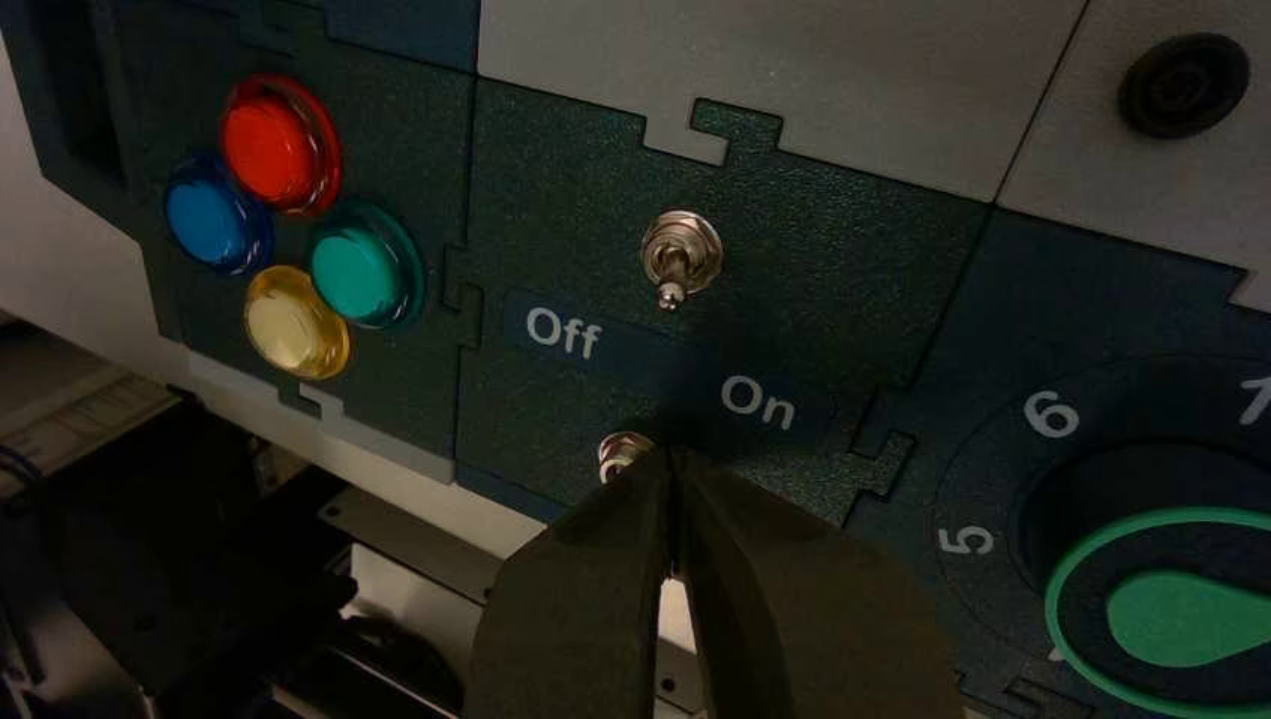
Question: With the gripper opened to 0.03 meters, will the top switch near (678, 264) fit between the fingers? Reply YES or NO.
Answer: YES

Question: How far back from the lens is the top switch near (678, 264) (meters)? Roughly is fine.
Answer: Roughly 0.12 meters.

